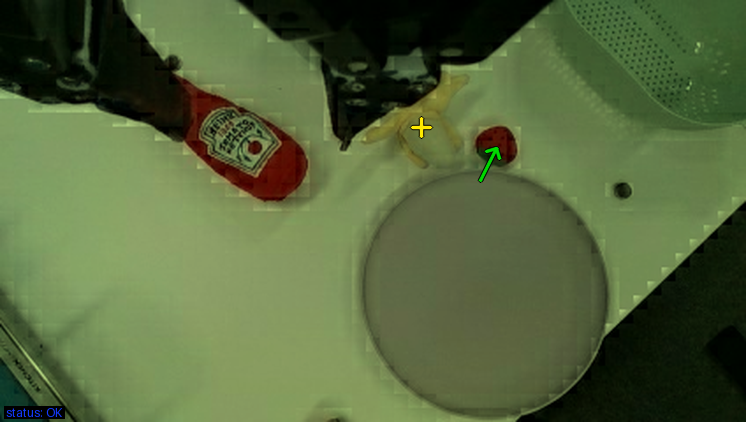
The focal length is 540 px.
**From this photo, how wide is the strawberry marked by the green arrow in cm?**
4.4 cm

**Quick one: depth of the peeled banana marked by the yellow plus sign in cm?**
54.9 cm

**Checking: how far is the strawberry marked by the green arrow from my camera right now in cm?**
55.2 cm

